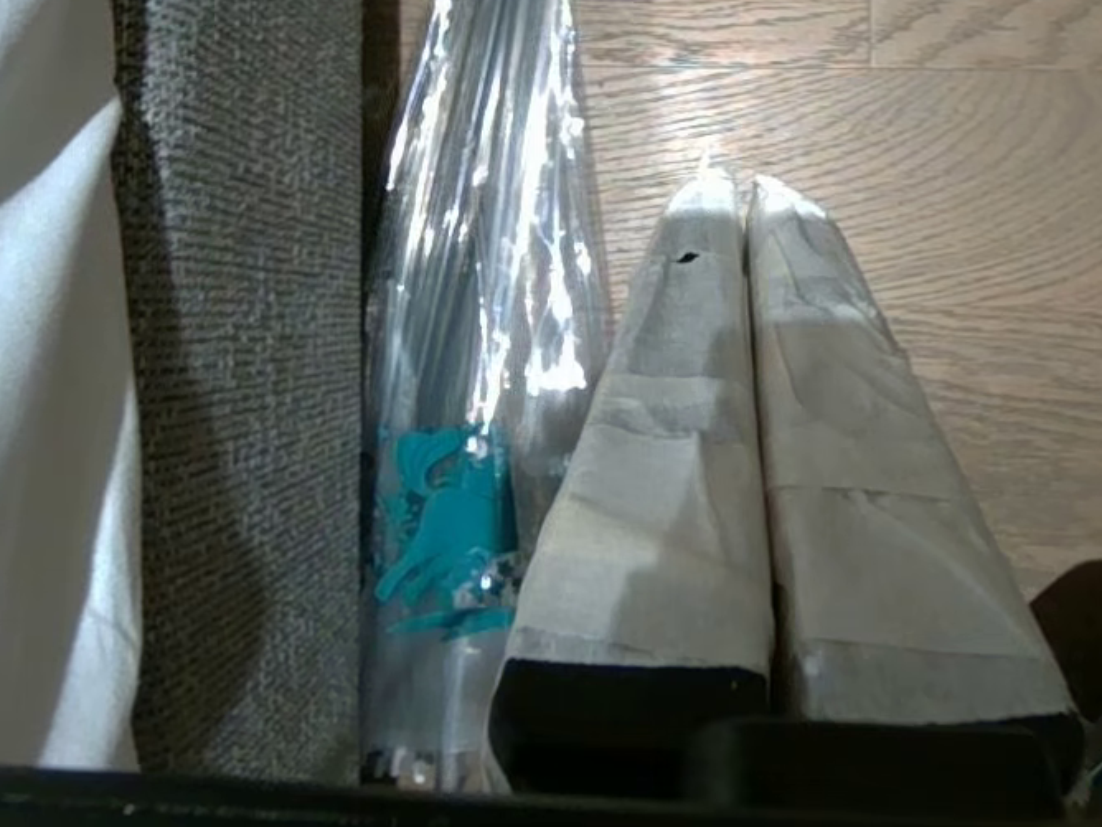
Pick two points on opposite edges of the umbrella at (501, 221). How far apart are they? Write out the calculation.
Actual span ≈ 10.8 cm
Edge pixels: (383, 220), (594, 223)
Apparent span = sqrt((594 - 383)^2 + (223 - 220)^2) = 211 px
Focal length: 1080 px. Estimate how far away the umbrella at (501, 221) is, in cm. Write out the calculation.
Depth = focal length * actual span / apparent span = 1080 * 10.8 / 211 = 55.3 cm
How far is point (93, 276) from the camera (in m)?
0.257
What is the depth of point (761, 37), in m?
0.594
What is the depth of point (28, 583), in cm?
22.1
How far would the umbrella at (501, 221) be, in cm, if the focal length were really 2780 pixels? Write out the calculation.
Depth = focal length * actual span / apparent span = 2780 * 10.8 / 211 = 142.3 cm
